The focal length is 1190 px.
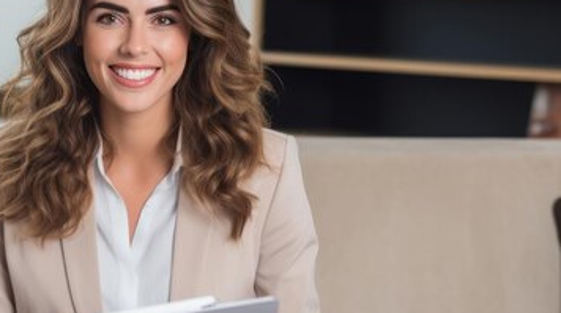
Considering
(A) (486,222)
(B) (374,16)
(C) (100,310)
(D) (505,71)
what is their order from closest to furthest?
(C) (100,310) → (A) (486,222) → (D) (505,71) → (B) (374,16)

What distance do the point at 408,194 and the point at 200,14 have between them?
27.5 inches

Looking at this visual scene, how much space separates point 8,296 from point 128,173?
0.24 metres

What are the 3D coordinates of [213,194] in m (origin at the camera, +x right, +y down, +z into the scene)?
(-0.09, 0.05, 1.62)

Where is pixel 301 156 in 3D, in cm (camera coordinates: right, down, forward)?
(4, 0, 210)

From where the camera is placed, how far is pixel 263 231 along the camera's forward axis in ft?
5.49

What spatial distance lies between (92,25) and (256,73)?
261mm

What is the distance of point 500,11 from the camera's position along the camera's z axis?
12.6ft

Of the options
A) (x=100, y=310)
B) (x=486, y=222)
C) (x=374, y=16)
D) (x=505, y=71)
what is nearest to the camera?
(x=100, y=310)

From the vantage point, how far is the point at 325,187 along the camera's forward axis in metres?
2.11

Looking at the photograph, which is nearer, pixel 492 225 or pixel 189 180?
pixel 189 180

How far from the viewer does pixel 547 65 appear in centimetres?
375

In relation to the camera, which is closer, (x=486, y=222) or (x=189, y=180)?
(x=189, y=180)

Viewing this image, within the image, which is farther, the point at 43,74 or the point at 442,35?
the point at 442,35

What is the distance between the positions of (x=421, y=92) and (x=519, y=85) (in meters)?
0.34

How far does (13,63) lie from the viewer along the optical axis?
4.61m

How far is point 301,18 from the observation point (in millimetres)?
4043

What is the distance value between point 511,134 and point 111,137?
2.44 metres

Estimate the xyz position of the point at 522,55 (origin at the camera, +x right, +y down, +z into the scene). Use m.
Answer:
(0.76, -0.32, 3.82)

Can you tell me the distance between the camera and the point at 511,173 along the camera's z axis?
218cm

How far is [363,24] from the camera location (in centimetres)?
413

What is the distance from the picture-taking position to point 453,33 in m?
3.94

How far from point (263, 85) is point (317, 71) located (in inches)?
94.2
